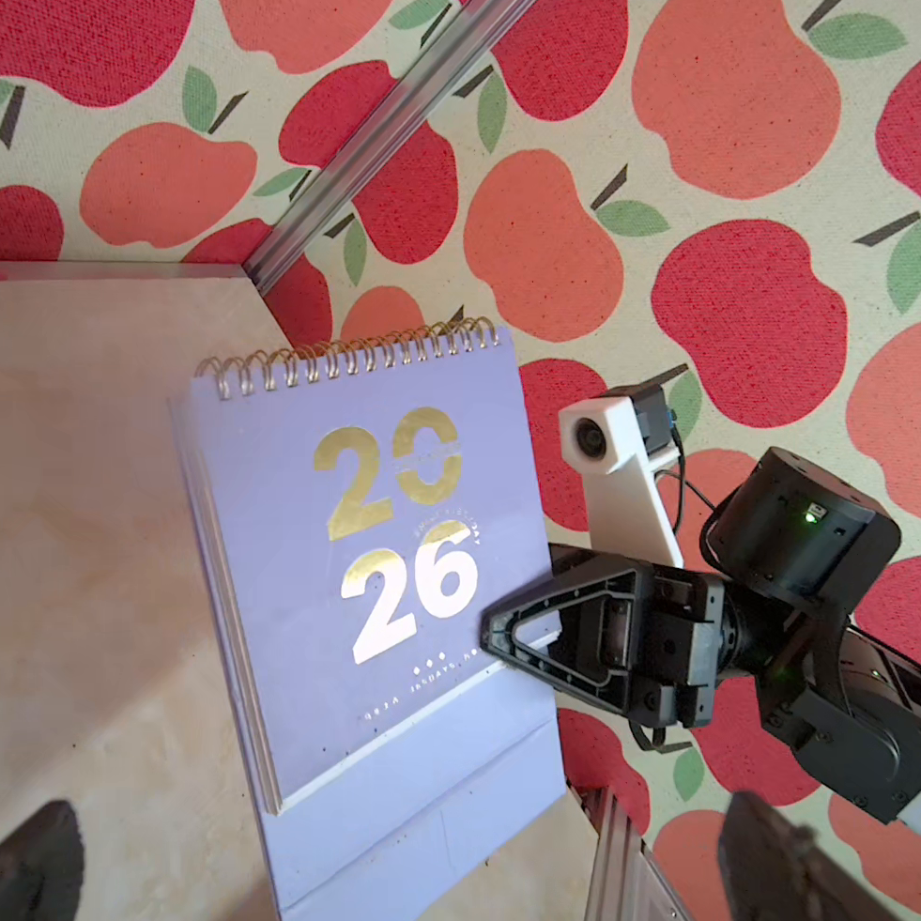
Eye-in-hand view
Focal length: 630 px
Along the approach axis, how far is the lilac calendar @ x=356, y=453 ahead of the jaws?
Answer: I'd say 13.5 cm.
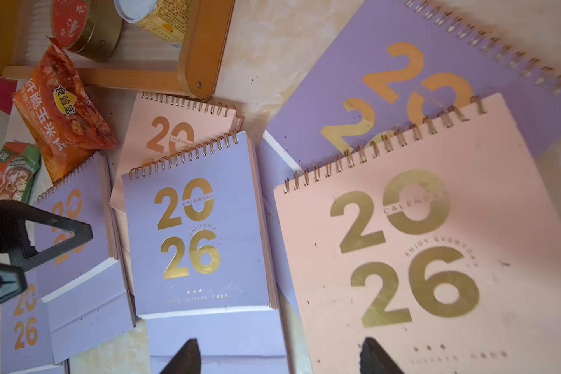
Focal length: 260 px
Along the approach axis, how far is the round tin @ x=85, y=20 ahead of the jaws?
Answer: I'd say 31.4 cm.
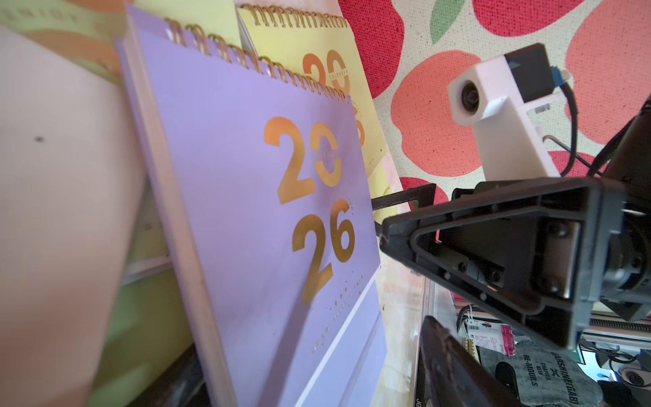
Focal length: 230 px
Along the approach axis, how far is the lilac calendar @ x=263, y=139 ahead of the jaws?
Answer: I'd say 2.7 cm.
